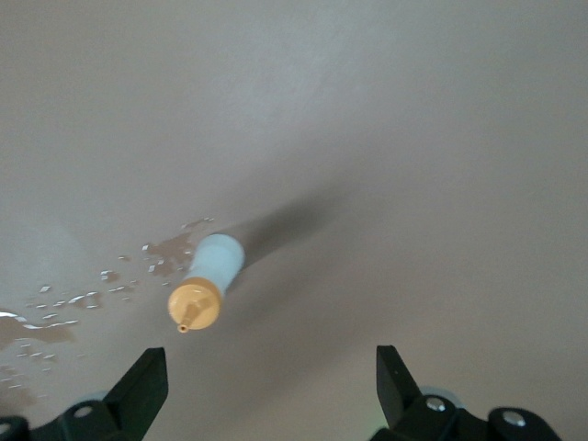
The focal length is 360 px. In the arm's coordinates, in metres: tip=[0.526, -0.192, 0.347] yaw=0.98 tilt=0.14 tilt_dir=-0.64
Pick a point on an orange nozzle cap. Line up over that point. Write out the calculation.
Orange nozzle cap: at (204, 283)
Going straight down, the gripper lands at: (287, 200)
Error right in the image ≈ -0.087 m
Error up in the image ≈ -0.060 m
Image right, in the arm's axes = (cos(yaw), sin(yaw)) = (cos(0.98), sin(0.98)) = (0.557, 0.830)
Image up, in the arm's axes = (-sin(yaw), cos(yaw)) = (-0.830, 0.557)
Move = error right × image right + error up × image up = -0.087 × (0.557, 0.830) + (-0.060) × (-0.830, 0.557) = (0.001, -0.106) m
Target = tip + move = (0.526, -0.192) + (0.001, -0.106) = (0.527, -0.298) m
Distance to move = √(0.001² + (-0.106)²) = 0.106 m
Lined up to begin with (within 0.02 m)? 0.106 ≥ 0.02, so no
